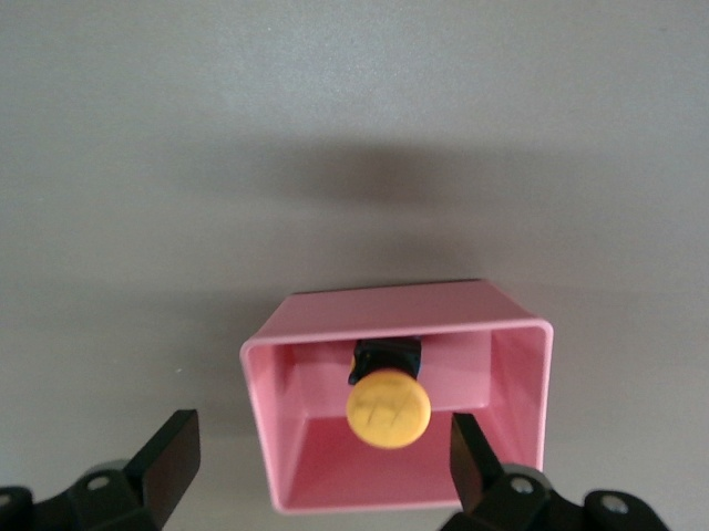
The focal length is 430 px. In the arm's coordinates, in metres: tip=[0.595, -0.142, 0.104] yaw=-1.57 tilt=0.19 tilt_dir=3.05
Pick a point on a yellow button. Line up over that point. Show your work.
Yellow button: pixel (387, 408)
Spot straight below the gripper: (340, 309)
Offset right in the image ≈ 0.024 m
Offset up in the image ≈ -0.014 m
Image right, in the arm's axes = (cos(yaw), sin(yaw)) = (cos(-1.57), sin(-1.57)) = (0.001, -1.000)
Image up, in the arm's axes = (-sin(yaw), cos(yaw)) = (1.000, 0.001)
Move = offset right × image right + offset up × image up = 0.024 × (0.001, -1.000) + (-0.014) × (1.000, 0.001) = (-0.014, -0.024) m
Target = tip + move = (0.595, -0.142) + (-0.014, -0.024) = (0.581, -0.166) m
Length of the move = √((-0.014)² + (-0.024)²) = 0.028 m
Lined up before moving (within 0.02 m)? 0.028 ≥ 0.02, so no
